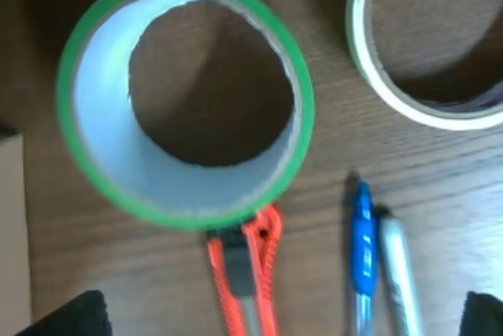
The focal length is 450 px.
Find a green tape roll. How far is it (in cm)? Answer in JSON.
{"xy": [185, 195], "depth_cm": 17.7}
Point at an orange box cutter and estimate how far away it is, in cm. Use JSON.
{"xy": [243, 246], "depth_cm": 21.4}
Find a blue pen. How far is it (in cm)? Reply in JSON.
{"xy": [365, 261], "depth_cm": 21.8}
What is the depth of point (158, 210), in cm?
16.5
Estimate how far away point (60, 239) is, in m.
0.225
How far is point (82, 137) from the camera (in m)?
0.157
